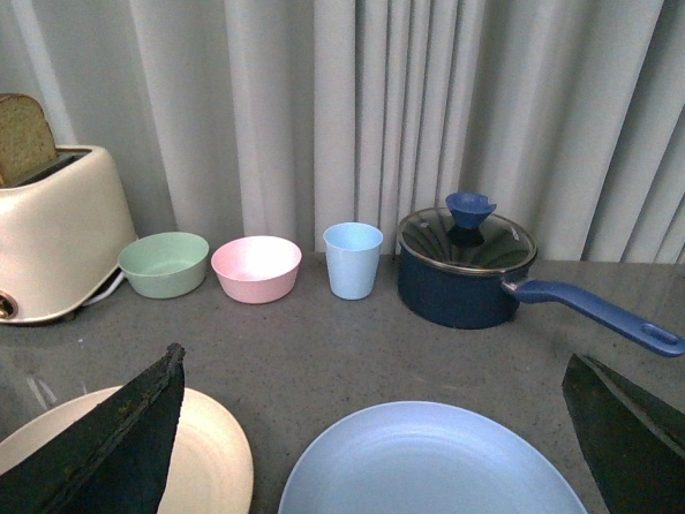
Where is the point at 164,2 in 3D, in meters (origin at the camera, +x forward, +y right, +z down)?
(0.545, -0.214, -0.305)

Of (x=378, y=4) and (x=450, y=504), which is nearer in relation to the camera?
(x=450, y=504)

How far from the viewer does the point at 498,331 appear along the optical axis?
1.822 ft

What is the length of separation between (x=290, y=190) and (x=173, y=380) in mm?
601

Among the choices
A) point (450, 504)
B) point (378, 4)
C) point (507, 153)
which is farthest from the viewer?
point (507, 153)

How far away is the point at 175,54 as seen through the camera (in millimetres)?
579

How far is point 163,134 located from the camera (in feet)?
2.037

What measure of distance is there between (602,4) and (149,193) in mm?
661

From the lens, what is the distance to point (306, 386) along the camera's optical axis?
1.530 feet

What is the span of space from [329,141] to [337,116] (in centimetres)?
3.5

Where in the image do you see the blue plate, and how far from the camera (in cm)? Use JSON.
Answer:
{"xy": [436, 471], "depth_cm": 37.9}

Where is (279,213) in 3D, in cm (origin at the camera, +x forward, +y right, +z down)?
(68.4, -9.4, -6.4)

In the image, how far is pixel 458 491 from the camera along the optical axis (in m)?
0.364

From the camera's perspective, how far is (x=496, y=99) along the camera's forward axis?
61.6cm

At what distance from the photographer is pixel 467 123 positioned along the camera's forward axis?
24.08 inches

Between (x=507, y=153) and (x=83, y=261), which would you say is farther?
(x=507, y=153)

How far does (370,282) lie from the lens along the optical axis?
606 mm

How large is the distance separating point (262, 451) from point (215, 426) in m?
0.047
